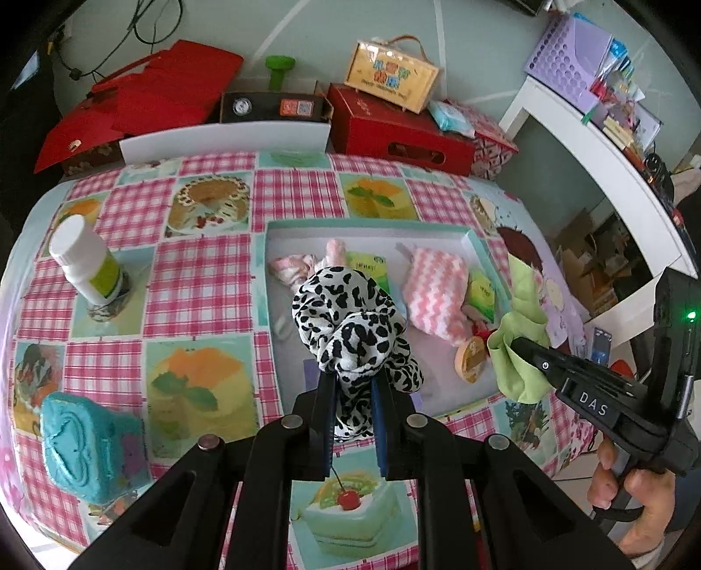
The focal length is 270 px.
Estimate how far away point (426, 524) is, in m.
0.041
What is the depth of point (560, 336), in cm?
34.3
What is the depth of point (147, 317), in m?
0.224
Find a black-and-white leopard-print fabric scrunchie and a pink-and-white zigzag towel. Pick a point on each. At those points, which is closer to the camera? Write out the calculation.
Black-and-white leopard-print fabric scrunchie: at (355, 324), depth ≈ 10.2 cm
Pink-and-white zigzag towel: at (433, 289), depth ≈ 26.9 cm
Comparison: 10.2 < 26.9
Answer: black-and-white leopard-print fabric scrunchie
